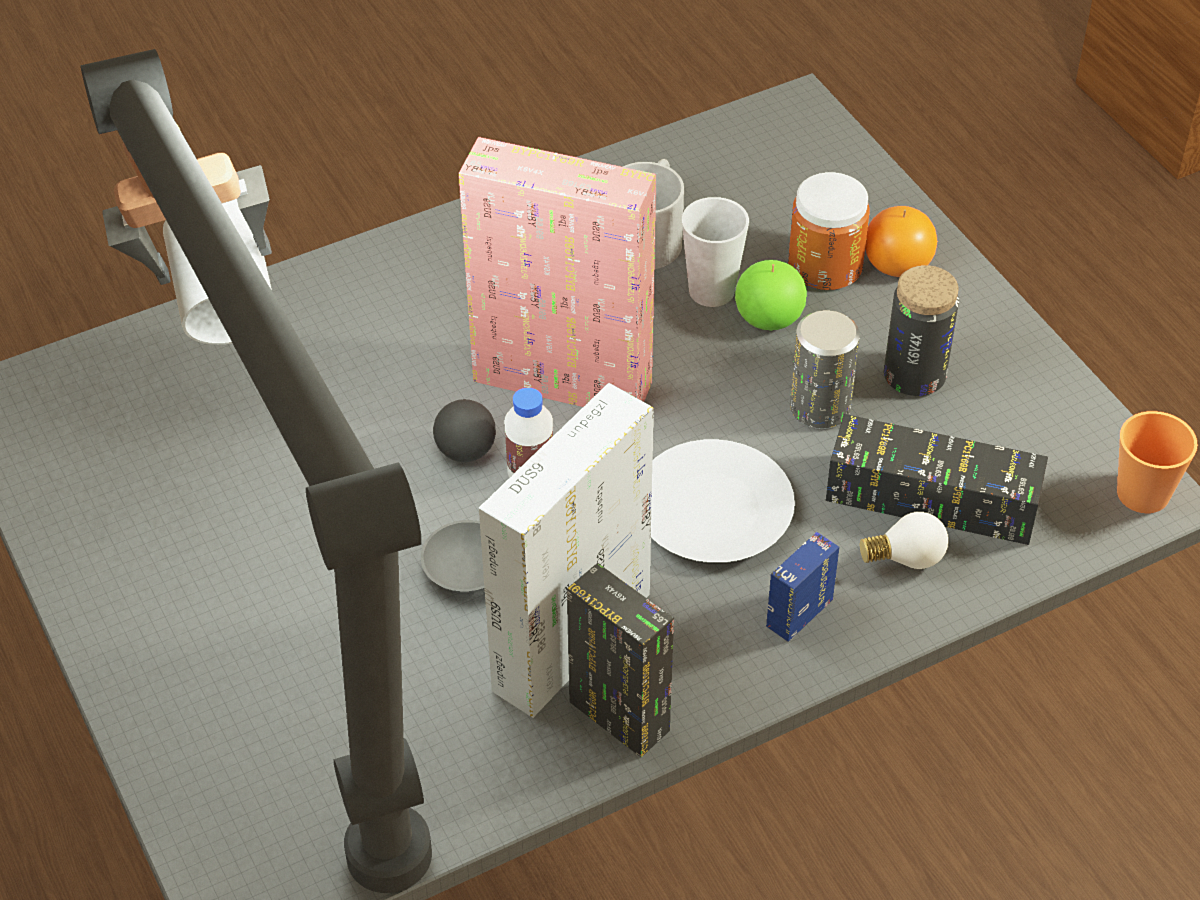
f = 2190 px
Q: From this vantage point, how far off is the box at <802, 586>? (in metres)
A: approx. 2.12 meters
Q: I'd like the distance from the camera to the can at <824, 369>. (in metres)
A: approx. 2.28 meters
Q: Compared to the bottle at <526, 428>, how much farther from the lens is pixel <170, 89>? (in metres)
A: approx. 1.87 meters
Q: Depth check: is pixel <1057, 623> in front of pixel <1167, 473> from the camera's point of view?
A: no
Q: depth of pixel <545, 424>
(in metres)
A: approx. 2.25 meters
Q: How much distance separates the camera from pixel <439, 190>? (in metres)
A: approx. 3.92 meters
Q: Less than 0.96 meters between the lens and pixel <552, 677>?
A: no
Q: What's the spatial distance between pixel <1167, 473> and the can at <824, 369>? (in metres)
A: approx. 0.36 meters
